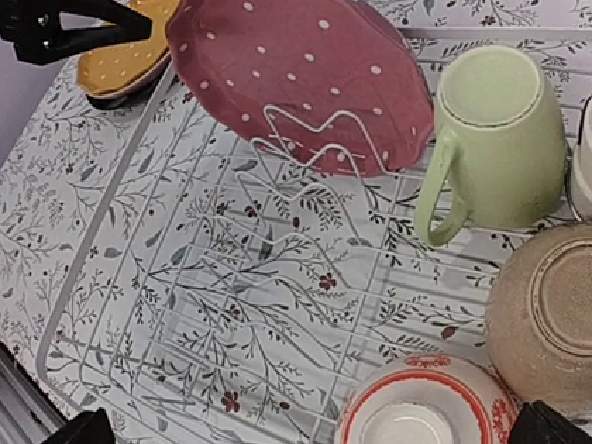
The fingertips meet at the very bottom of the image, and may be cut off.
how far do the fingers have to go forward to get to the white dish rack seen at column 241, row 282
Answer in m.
0.267 m.

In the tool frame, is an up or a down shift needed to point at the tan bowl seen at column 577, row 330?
Down.

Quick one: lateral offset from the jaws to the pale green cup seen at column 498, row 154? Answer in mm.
96 mm right.

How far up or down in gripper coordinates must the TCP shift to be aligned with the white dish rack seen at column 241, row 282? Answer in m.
0.150 m down.

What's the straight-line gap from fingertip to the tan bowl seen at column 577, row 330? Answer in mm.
163 mm.

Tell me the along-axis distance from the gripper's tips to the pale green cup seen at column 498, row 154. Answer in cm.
15.1 cm.

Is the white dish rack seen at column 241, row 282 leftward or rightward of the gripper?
Left.

